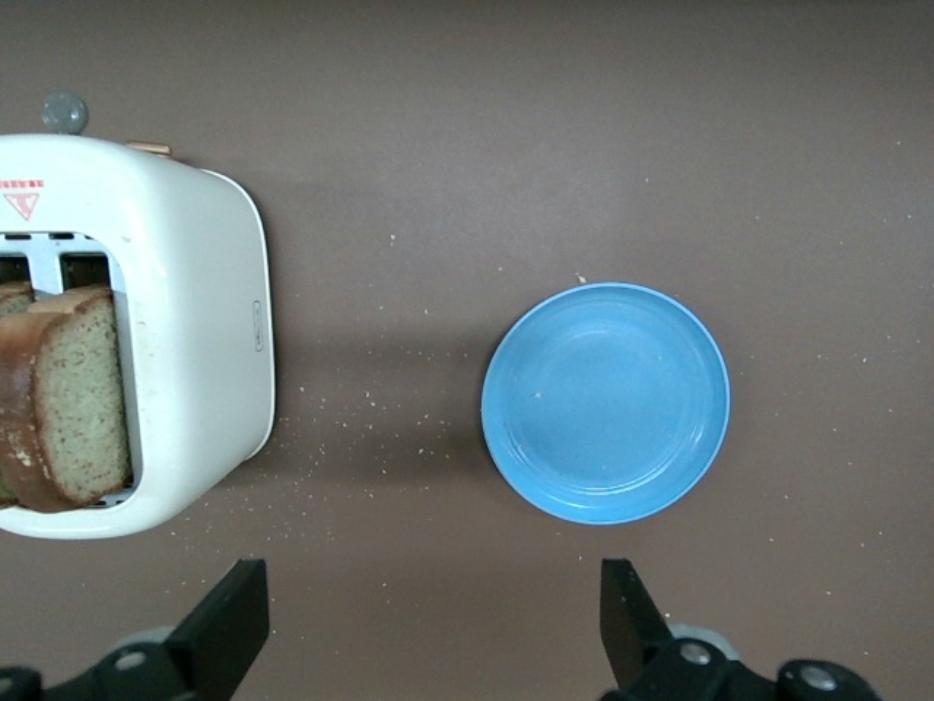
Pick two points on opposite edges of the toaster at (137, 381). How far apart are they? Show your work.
True span ≈ 20.9 cm
Edges: (137, 149), (137, 530)
Span in the image = 530 − 149 = 381 px
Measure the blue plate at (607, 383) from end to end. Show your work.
True span ≈ 19.9 cm
Edges: (482, 403), (728, 403)
Span in the image = 728 − 482 = 246 px
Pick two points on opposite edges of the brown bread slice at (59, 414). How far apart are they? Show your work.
True span ≈ 10.1 cm
Edges: (48, 298), (69, 509)
Span in the image = √((69 − 48)² + (509 − 298)²) = 212 px
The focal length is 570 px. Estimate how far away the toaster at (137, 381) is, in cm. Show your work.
Distance from the camera = focal length × true span / span in the image = 570 × 20.9 / 381 = 31.3 cm
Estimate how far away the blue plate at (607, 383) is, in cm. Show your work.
Distance from the camera = focal length × true span / span in the image = 570 × 19.9 / 246 = 46.1 cm
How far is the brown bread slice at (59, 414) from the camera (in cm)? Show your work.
Distance from the camera = focal length × true span / span in the image = 570 × 10.1 / 212 = 27.2 cm
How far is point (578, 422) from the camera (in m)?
0.470
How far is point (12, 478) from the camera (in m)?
0.251
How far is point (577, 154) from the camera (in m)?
0.442
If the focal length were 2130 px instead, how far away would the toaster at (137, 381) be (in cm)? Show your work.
Distance from the camera = focal length × true span / span in the image = 2130 × 20.9 / 381 = 116.8 cm
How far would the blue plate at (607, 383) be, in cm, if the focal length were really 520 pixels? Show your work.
Distance from the camera = focal length × true span / span in the image = 520 × 19.9 / 246 = 42.1 cm
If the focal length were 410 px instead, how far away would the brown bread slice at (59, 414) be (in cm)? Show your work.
Distance from the camera = focal length × true span / span in the image = 410 × 10.1 / 212 = 19.5 cm
